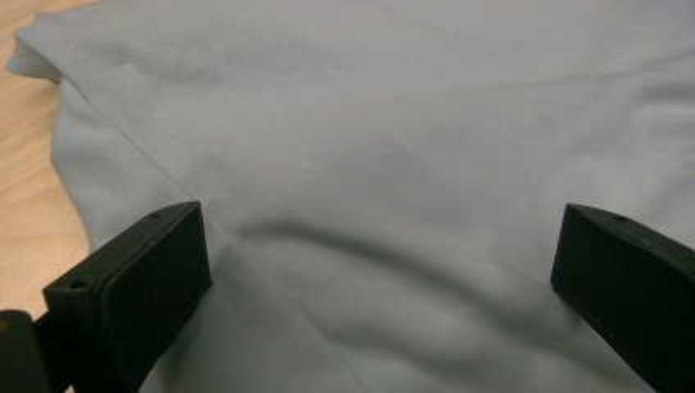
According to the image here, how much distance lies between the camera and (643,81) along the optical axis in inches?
5.83

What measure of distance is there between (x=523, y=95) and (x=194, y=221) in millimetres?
133

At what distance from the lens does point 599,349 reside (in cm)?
8.7

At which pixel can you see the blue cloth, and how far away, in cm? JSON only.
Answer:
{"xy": [394, 140], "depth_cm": 13.3}

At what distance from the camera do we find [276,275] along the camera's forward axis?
0.310 ft

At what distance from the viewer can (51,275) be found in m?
0.105

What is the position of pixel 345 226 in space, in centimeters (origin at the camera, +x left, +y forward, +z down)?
(0.1, 11.5, 1.0)

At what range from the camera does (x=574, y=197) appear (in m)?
0.114

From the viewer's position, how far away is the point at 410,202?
0.121 metres

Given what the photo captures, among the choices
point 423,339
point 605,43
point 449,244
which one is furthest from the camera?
point 605,43

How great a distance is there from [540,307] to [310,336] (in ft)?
0.192

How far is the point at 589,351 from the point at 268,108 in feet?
0.410

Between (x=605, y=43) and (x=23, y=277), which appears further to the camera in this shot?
(x=605, y=43)

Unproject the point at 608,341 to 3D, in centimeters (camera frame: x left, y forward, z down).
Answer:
(-5.5, 7.4, 3.0)

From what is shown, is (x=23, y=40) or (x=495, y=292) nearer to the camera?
(x=495, y=292)

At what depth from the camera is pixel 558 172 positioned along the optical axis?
12.8 centimetres

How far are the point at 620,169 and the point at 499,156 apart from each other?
1.76 inches

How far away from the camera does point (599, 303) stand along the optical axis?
0.076 metres
